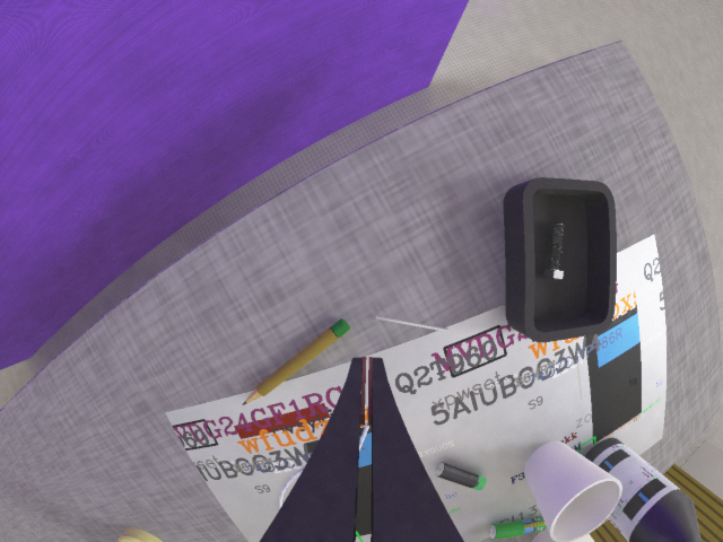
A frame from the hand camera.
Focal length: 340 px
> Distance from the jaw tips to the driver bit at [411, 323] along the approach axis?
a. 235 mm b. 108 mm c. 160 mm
b
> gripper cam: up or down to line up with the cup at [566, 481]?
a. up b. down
b
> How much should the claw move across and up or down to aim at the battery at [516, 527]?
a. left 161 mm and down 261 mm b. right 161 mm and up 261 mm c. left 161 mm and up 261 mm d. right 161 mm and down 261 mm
d
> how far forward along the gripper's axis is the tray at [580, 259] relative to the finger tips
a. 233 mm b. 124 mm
b
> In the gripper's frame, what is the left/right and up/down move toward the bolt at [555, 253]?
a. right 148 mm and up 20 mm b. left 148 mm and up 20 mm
a
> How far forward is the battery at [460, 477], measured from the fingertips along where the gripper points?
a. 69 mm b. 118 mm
a
